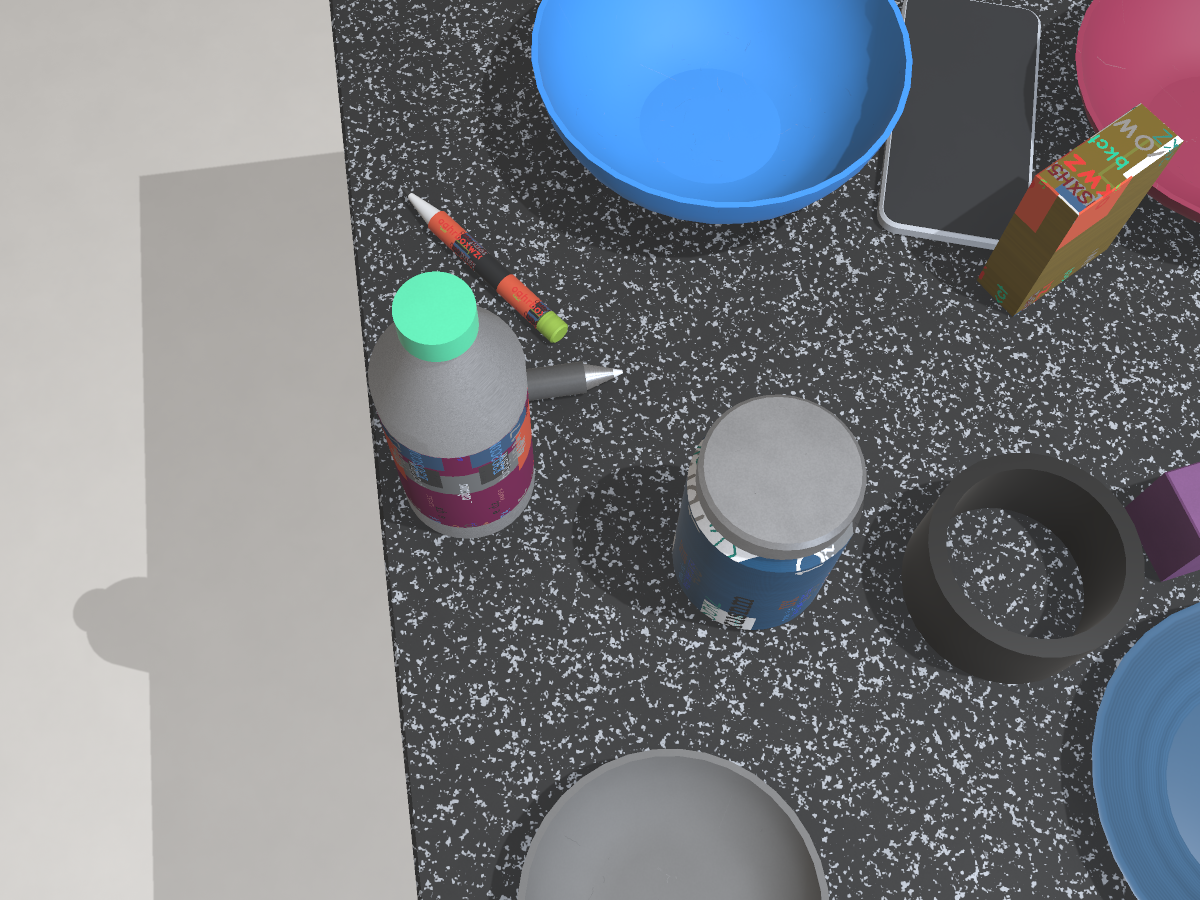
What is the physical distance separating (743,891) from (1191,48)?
0.515 meters

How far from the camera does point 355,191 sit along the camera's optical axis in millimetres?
655

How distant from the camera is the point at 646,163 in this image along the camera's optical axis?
2.161ft

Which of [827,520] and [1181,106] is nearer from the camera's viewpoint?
[827,520]

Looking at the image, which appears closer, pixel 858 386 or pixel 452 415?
pixel 452 415

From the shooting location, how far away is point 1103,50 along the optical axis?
0.669m

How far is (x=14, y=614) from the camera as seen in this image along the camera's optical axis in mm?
1198

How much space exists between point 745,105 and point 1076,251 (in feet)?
0.625

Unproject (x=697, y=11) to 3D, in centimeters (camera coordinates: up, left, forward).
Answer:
(24.0, -5.3, 68.4)

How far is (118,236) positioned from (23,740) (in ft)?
1.789

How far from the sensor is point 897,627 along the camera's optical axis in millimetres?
566

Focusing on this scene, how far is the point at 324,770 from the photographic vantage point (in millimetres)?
1145

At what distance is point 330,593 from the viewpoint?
1211mm

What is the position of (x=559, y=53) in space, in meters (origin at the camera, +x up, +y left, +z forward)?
(0.204, 0.021, 0.645)

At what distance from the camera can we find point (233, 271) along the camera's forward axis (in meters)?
1.353

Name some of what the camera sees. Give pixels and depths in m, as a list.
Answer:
- jar [767,510]: 0.471 m
- bottle [454,408]: 0.469 m

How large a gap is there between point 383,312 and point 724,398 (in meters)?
0.175

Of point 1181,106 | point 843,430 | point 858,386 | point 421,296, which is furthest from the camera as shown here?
point 1181,106
